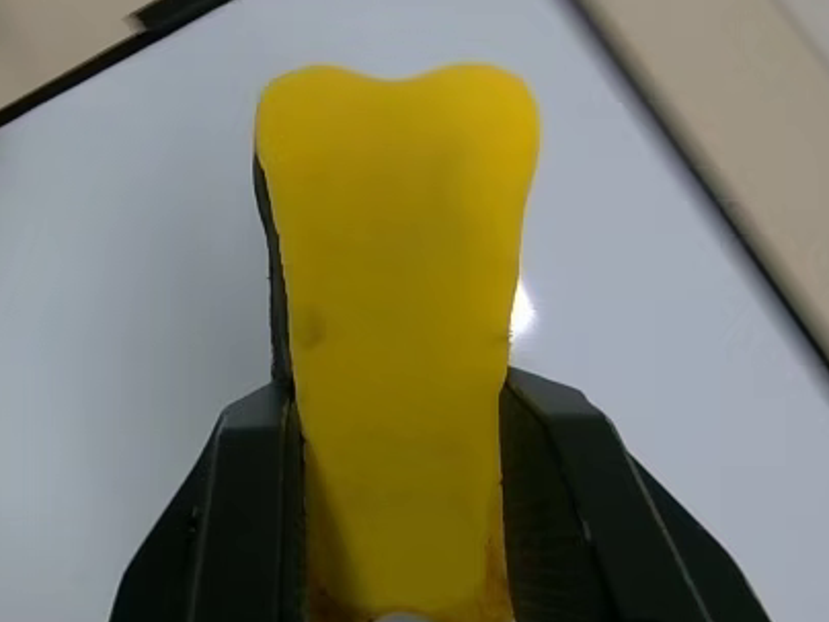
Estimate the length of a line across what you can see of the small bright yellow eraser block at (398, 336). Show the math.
True size ≈ 6.1 cm
Edge pixels: (398, 81), (398, 610)
Apparent size = 610 - 81 = 529 px
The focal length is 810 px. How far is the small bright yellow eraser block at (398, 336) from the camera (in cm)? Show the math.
Depth = focal length × true size / apparent size = 810 × 6.1 / 529 = 9.3 cm
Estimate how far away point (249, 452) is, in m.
0.079
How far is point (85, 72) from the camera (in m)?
0.187
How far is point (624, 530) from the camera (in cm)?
6.8
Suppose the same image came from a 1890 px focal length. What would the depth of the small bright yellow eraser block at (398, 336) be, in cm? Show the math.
Depth = focal length × true size / apparent size = 1890 × 6.1 / 529 = 21.8 cm
